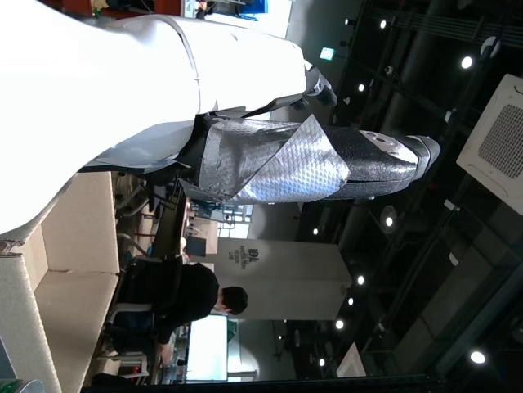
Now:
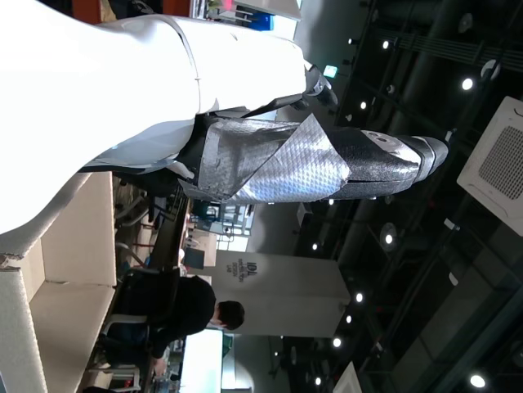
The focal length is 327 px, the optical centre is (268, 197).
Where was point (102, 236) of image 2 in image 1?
[103, 224]
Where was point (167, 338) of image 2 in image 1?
[172, 324]
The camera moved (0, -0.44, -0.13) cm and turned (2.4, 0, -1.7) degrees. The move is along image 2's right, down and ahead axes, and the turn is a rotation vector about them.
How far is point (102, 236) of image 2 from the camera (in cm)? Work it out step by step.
Same point in image 1: (103, 224)
Lens distortion: small
Without the rotation = (103, 224) rotated by (-2.4, 0, 1.7) degrees = (101, 233)
Disparity in y = 233 - 236 = -3 px, too small to triangulate
Estimated depth: about 42.5 cm
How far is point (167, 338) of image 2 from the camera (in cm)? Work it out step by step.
Same point in image 1: (172, 324)
Lens distortion: small
Without the rotation = (172, 324) rotated by (-2.4, 0, 1.7) degrees = (166, 337)
Disparity in x = 166 - 167 = -1 px, too small to triangulate
Estimated depth: about 206.9 cm
